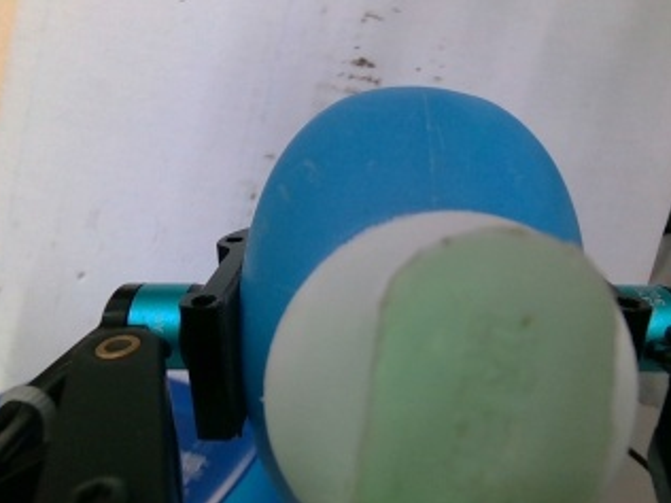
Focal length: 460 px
The camera sees the spot at pixel (5, 276) at a depth of 36.8 centimeters.
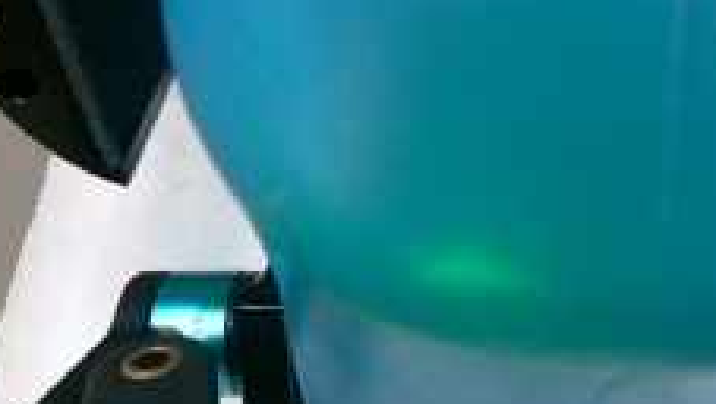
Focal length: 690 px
The camera sees the spot at pixel (36, 235) at a depth of 29.7 centimeters.
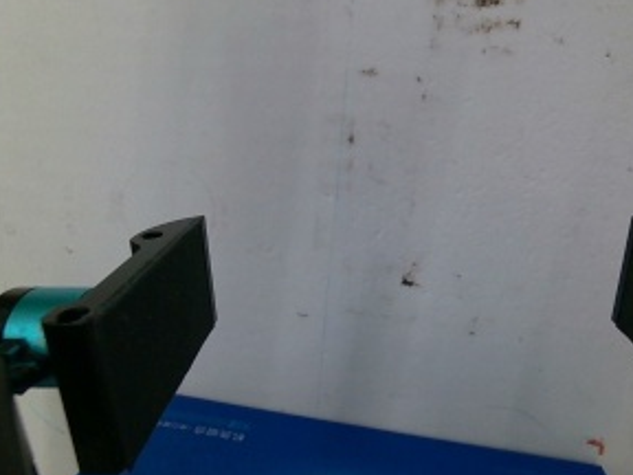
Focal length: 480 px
The camera sees the spot at pixel (414, 36) at a depth of 20.9 centimeters.
